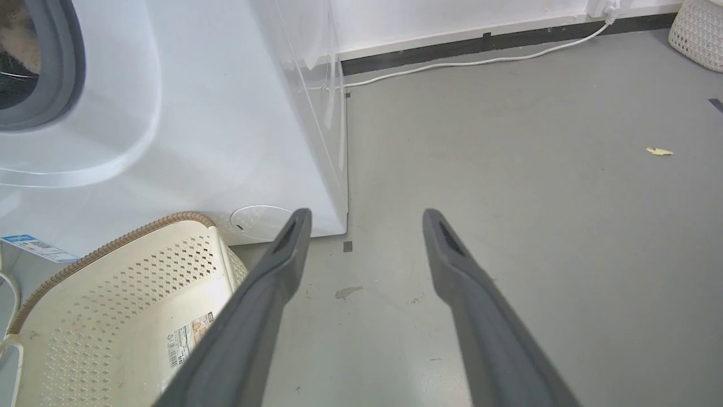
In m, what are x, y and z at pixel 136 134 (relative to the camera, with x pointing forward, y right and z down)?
(0.297, -0.244, -0.073)

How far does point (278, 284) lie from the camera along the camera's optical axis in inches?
3.12

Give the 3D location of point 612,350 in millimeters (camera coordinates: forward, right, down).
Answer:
(347, 336, 198)

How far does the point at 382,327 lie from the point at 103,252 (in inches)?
16.28

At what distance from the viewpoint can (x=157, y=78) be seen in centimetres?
23.5

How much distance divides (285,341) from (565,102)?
748 millimetres

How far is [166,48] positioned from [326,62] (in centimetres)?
31.6

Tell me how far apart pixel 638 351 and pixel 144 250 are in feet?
2.295

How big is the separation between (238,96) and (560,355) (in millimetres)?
493

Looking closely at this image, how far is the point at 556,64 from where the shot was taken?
67.8 cm

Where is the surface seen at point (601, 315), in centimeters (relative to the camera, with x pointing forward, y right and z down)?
(37.2, 34.1, 16.0)

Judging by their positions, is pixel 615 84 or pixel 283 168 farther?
pixel 615 84

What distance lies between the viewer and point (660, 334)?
0.344 metres

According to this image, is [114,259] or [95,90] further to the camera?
[114,259]

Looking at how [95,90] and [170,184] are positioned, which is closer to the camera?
[95,90]

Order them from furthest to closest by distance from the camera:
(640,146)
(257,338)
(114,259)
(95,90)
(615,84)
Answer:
(615,84)
(640,146)
(114,259)
(95,90)
(257,338)

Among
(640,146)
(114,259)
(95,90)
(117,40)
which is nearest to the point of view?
(117,40)

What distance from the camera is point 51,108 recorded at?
0.270m

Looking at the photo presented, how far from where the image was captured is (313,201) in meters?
0.386

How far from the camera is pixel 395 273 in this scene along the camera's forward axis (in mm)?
455

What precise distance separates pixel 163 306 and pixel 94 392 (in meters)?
0.141

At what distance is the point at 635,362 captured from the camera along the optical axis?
0.334 metres

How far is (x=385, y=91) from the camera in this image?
28.82 inches
